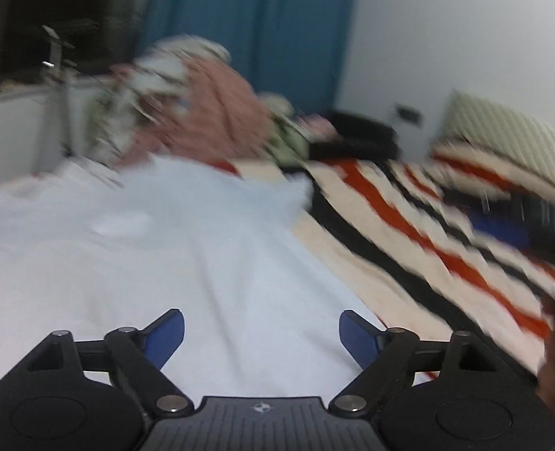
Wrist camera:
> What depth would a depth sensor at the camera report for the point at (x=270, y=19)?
Approximately 63.5 inches.
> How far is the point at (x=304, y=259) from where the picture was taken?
Maybe 18.5 inches.
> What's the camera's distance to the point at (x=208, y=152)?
Roughly 45.6 inches.
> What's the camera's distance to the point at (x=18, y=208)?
It's 15.9 inches away.
